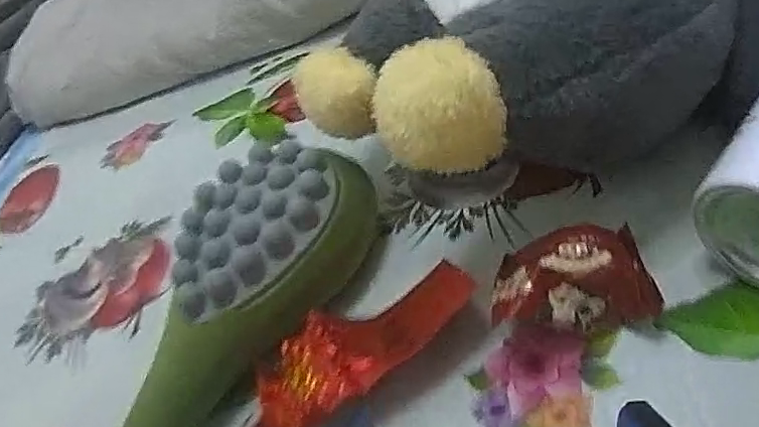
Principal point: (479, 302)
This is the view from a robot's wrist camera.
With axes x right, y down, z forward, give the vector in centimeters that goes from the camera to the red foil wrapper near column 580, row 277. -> (3.2, 1.2, 27.1)
